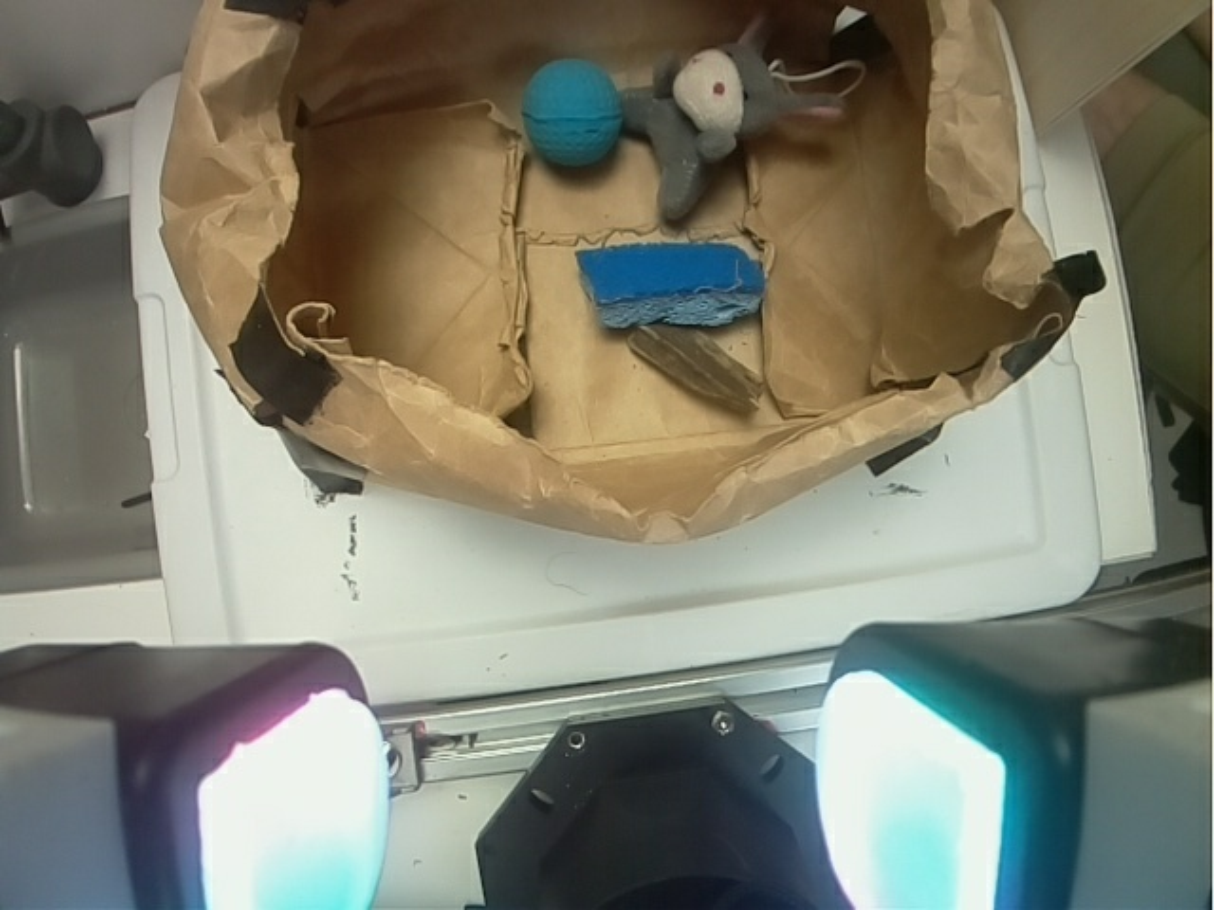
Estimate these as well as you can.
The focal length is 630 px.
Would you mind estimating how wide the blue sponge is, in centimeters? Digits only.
3.2

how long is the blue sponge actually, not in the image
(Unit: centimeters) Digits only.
7.0

